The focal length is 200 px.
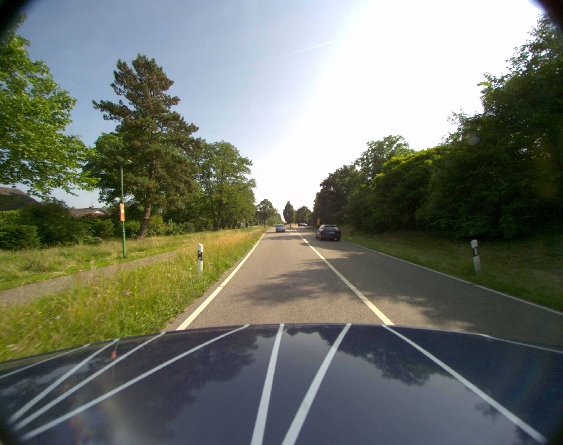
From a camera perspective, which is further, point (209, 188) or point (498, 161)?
point (209, 188)

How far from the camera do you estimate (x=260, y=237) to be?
24392mm

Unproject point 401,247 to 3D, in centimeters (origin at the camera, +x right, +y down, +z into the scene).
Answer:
(822, 154, 1366)

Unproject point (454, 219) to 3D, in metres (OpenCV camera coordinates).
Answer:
(9.45, -0.28, 10.88)

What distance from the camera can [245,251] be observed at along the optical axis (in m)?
11.4

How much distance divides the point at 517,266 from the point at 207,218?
42.7 metres

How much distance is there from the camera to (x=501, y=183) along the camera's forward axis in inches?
349

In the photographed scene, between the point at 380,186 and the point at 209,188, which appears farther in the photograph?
the point at 209,188

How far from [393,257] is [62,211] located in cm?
2456

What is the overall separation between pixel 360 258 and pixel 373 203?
14.6 m

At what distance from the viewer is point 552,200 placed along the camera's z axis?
7.77 metres

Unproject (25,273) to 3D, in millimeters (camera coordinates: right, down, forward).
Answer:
(-10043, 1883, 7726)

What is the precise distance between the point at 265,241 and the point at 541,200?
16.6 meters

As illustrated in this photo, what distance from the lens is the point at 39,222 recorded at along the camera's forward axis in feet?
49.8

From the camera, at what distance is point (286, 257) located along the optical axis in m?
9.80

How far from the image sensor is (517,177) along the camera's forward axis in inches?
322

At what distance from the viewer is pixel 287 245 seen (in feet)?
50.4

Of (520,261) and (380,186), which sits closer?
(520,261)

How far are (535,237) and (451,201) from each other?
10.2 ft

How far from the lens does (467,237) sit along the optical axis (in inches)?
402

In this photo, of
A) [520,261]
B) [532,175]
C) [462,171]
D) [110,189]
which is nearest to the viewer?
[520,261]

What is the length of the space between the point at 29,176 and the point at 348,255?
15676 mm

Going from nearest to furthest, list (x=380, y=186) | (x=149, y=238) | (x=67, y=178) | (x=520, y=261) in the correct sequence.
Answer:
(x=520, y=261) < (x=67, y=178) < (x=380, y=186) < (x=149, y=238)
